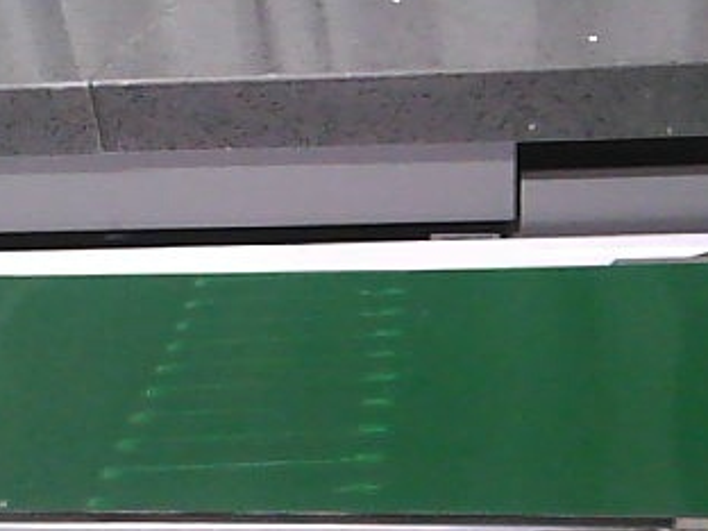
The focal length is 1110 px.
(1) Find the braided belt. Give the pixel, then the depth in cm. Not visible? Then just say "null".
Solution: null
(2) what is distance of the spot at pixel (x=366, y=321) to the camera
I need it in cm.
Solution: 39.0
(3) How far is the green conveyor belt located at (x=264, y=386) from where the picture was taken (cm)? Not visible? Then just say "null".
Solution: 35.7
